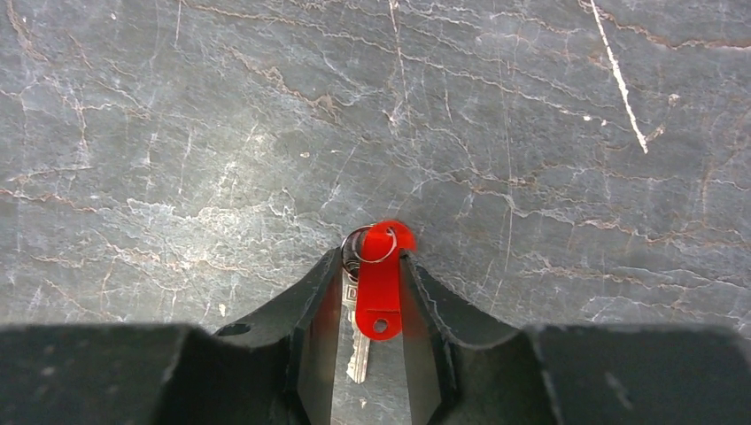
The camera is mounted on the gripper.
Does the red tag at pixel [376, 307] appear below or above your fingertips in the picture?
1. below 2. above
1
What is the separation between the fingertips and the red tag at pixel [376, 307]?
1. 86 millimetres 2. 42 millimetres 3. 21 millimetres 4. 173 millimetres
3
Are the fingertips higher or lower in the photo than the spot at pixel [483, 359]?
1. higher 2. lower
1
